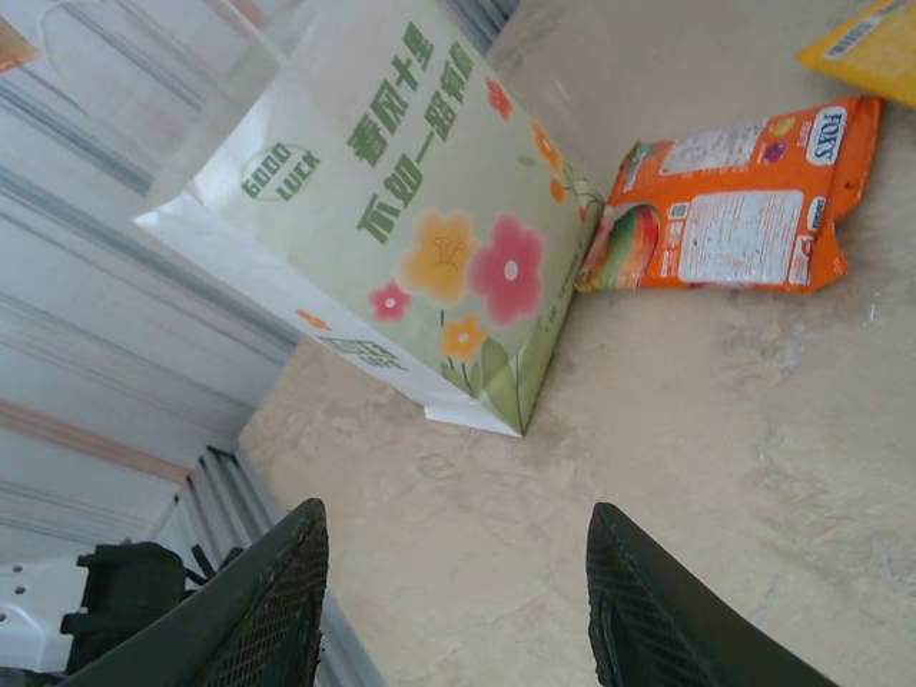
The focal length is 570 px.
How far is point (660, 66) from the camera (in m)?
0.495
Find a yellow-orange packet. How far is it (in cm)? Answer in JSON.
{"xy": [869, 53], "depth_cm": 33.1}
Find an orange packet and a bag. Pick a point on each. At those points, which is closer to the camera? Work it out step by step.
Orange packet: pixel (736, 208), depth ≈ 33.8 cm
Bag: pixel (382, 199), depth ≈ 29.6 cm
Compare the depths: 29.6 < 33.8
Closer: bag
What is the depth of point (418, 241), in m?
0.311
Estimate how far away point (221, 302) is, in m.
0.715
